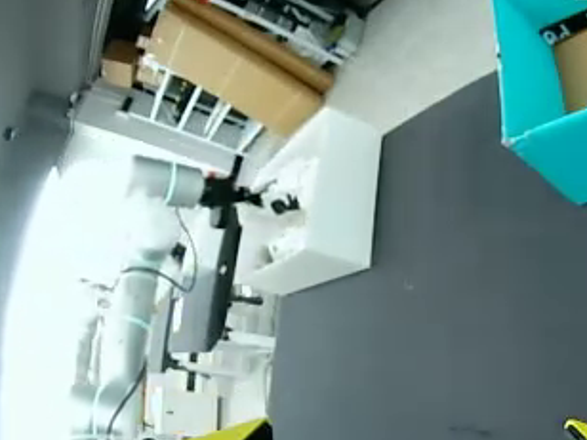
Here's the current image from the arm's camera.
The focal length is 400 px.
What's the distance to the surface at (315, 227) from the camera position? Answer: ~69.5 cm
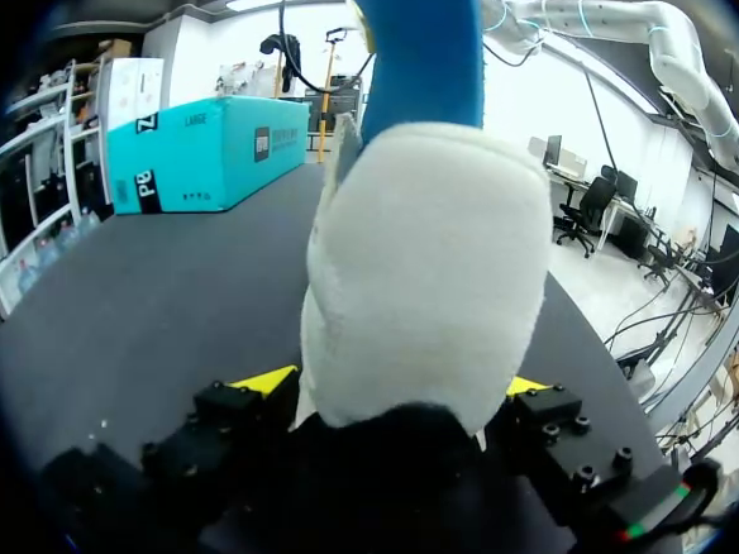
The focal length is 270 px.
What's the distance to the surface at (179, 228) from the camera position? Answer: ~27.1 cm
